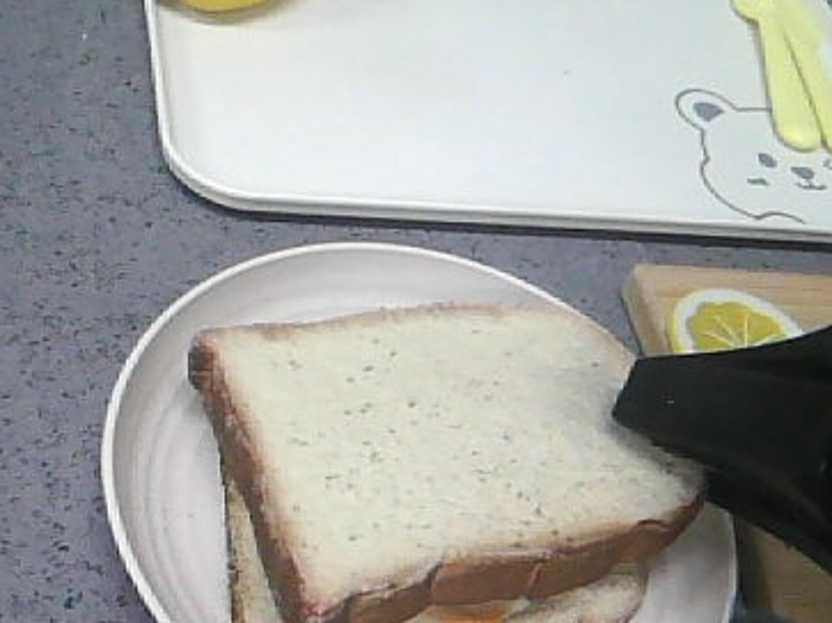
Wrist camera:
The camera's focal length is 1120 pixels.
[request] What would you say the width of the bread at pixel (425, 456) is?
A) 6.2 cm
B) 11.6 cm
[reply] B) 11.6 cm
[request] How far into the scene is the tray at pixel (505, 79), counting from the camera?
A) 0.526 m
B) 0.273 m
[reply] A) 0.526 m
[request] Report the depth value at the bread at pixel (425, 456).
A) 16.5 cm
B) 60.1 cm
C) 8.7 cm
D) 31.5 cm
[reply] D) 31.5 cm
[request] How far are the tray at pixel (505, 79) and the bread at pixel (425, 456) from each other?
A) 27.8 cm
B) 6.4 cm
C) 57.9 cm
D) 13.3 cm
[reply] A) 27.8 cm
